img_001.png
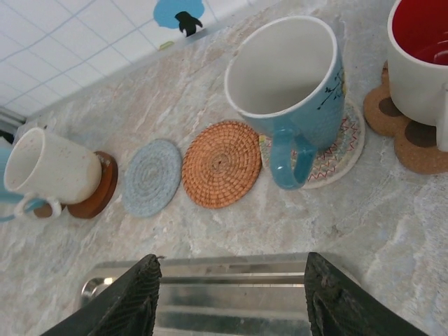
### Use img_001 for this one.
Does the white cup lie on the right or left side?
left

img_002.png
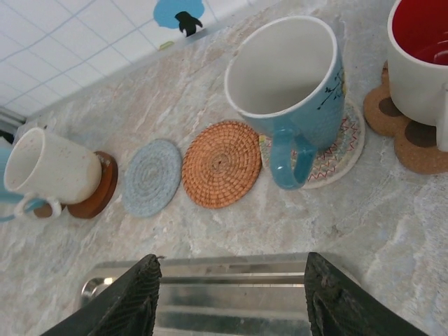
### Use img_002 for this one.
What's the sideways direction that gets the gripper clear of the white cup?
right

